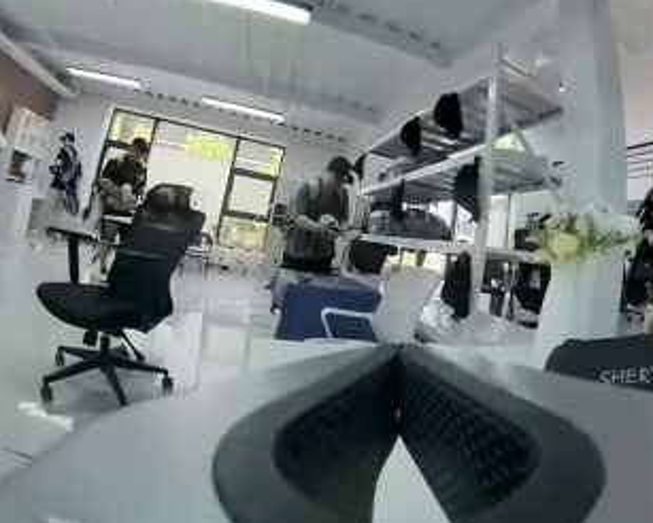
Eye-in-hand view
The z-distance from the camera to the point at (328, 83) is three hundred ninety-eight centimetres.
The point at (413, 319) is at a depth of one hundred thirty-five centimetres.
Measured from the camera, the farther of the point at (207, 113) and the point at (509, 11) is the point at (207, 113).
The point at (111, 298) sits one hundred sixty-seven centimetres from the camera.
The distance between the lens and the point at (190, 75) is four hundred four centimetres.
